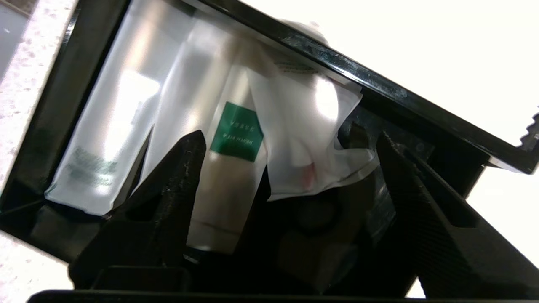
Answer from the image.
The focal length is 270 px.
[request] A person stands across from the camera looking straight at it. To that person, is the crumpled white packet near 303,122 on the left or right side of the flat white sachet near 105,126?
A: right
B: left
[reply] B: left
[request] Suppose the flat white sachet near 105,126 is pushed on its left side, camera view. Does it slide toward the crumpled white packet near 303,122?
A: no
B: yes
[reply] B: yes
